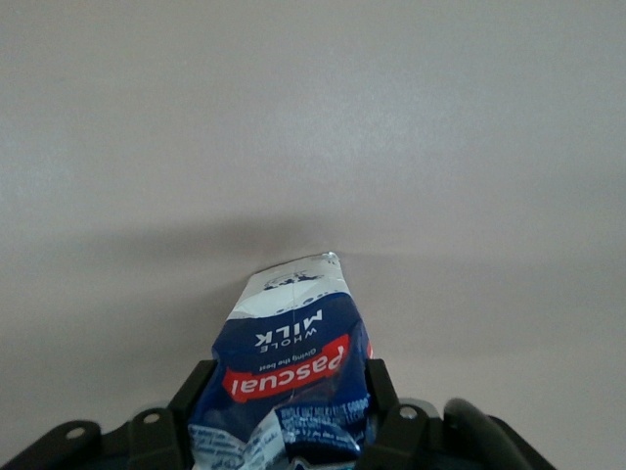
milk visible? Yes.
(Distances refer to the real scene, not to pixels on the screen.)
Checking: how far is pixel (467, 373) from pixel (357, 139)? 22.0 centimetres.
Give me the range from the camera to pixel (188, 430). 11.9 centimetres.
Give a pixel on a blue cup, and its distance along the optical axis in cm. Not in this picture.
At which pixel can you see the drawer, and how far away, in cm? No drawer in view.
